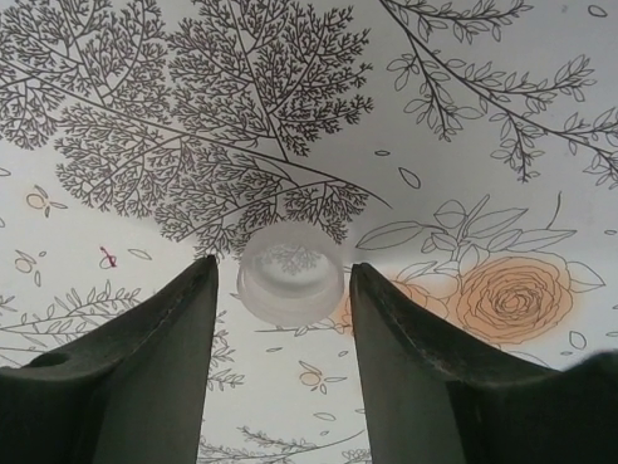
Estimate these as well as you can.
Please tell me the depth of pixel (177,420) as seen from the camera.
It's about 0.096 m away.
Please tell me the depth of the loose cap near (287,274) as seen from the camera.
It's about 0.155 m away.
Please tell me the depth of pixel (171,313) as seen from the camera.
It's about 0.098 m away.
